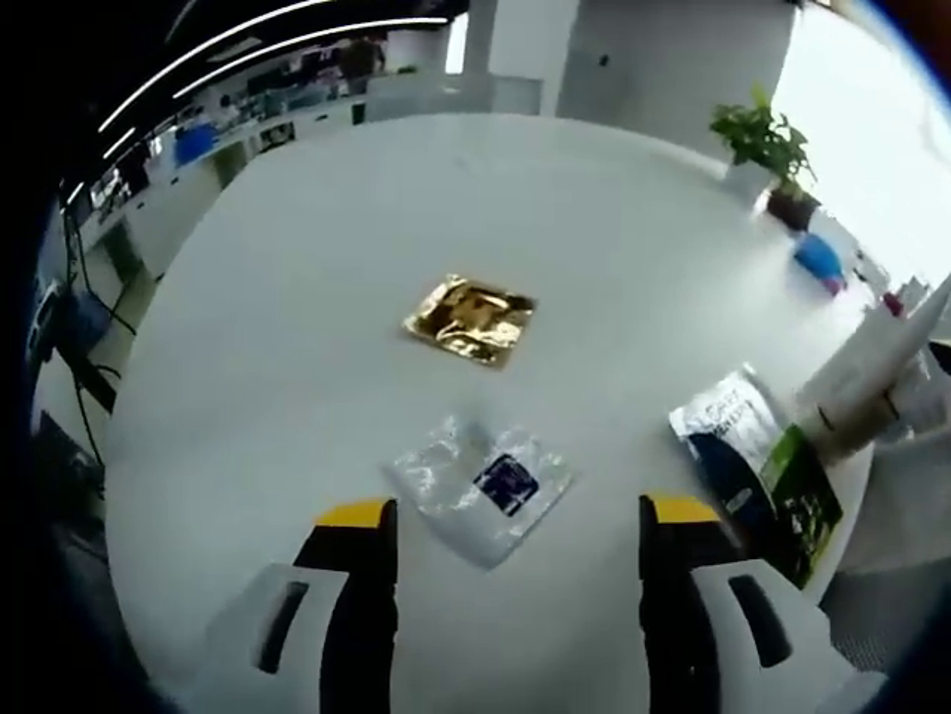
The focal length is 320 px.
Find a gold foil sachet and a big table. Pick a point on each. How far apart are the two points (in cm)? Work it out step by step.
Gold foil sachet: pixel (471, 319), depth ≈ 18.7 cm
Big table: pixel (297, 298), depth ≈ 18.5 cm
Difference across the image ≈ 13.0 cm
Depth difference = 18.7 − 18.5 = 0.2 cm
Total distance = √(difference across the image² + depth difference²) = √(13.0² + 0.2²) = 13.0 cm
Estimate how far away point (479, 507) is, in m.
0.123
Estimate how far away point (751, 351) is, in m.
0.205
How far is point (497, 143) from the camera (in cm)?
46.3
